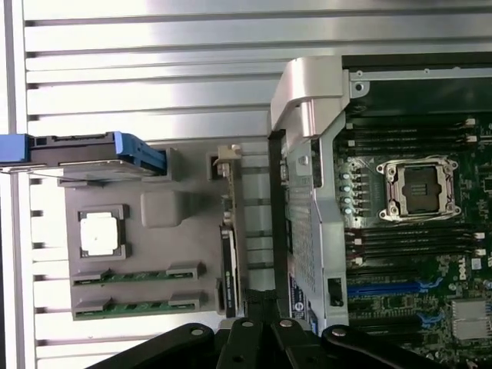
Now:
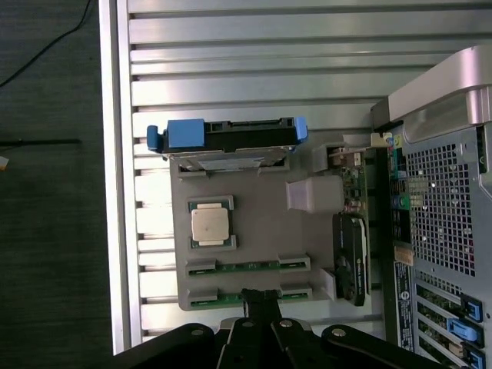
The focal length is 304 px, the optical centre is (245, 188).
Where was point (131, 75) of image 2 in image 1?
[27, 83]
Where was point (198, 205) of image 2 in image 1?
[88, 215]
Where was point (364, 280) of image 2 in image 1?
[233, 292]
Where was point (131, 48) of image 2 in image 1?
[26, 56]
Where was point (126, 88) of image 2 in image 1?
[22, 96]
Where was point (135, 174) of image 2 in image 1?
[30, 183]
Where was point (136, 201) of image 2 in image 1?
[32, 210]
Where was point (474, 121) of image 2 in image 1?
[306, 133]
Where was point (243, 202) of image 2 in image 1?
[134, 211]
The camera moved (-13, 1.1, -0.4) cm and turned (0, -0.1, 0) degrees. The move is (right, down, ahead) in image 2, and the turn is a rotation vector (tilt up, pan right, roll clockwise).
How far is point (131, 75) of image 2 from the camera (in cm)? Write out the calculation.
Same point in image 1: (27, 83)
Lens distortion: small
With the camera's turn undone = (27, 83) rotated by (0, 0.1, 0) degrees = (28, 83)
Disparity in x = 28 − 131 = -103 px
Pixels from centre = 28 − 245 = -217 px
Depth = (focal length × move right − pixels from centre × move ahead) / disparity = (304 × (-13) − (-217) × (-0.4)) / (-103) = (-3952 − 86.8) / (-103) = -4038.8 / (-103) = 39.2 cm
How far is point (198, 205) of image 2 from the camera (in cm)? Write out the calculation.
Same point in image 1: (88, 215)
Lens distortion: small
With the camera's turn undone = (88, 215) rotated by (0, 0.1, 0) degrees = (89, 215)
Disparity in x = 89 − 198 = -109 px
Pixels from centre = 89 − 245 = -156 px
Depth = (focal length × move right − pixels from centre × move ahead) / disparity = (304 × (-13) − (-156) × (-0.4)) / (-109) = (-3952 − 62.4) / (-109) = -4014.4 / (-109) = 36.8 cm
